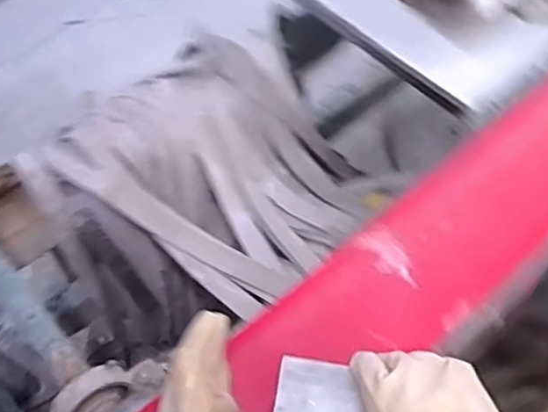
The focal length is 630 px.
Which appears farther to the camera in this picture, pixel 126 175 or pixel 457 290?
pixel 126 175

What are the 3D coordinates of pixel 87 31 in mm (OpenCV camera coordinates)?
(-603, -558, 2080)

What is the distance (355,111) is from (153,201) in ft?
2.32

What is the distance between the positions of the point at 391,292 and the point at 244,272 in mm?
399

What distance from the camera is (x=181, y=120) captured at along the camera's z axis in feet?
3.57

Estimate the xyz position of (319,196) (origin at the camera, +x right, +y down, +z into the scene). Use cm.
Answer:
(7.8, -1.5, 110.4)

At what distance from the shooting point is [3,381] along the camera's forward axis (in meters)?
1.27

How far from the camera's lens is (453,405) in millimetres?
407

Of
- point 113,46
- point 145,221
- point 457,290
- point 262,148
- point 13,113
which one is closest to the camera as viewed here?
point 457,290

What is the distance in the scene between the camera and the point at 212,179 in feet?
3.49

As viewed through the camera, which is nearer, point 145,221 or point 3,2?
point 145,221

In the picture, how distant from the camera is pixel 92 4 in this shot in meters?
2.11

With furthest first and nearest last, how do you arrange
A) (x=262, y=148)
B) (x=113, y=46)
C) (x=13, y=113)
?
(x=113, y=46) → (x=13, y=113) → (x=262, y=148)

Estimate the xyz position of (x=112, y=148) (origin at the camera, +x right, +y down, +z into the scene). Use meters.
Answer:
(-0.268, -0.095, 1.053)

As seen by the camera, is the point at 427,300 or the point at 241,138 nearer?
the point at 427,300

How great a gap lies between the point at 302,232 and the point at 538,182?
455 mm

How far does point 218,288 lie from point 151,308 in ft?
1.08

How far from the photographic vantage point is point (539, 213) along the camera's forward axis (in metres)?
0.65

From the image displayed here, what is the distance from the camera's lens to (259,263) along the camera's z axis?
1.01 metres

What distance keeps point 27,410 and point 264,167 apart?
0.78 m

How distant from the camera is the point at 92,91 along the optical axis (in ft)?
6.48

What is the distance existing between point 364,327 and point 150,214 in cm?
49.8

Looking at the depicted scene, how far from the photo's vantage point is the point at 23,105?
189.2 cm
